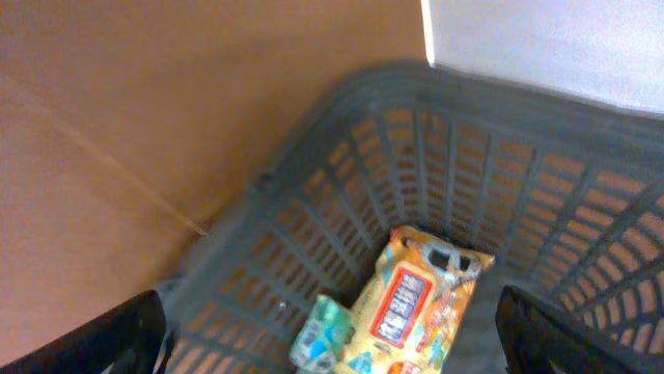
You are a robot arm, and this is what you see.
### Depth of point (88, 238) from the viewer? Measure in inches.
Point (88, 238) sits about 10.0 in away.

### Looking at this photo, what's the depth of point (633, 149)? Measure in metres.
0.202 m.

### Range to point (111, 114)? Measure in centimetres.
Looks like 23.9 cm.

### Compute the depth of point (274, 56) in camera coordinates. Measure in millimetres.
I'd say 334 mm.

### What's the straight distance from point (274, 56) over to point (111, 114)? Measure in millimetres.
Around 158 mm, point to point.

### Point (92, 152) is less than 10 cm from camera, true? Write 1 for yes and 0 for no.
0

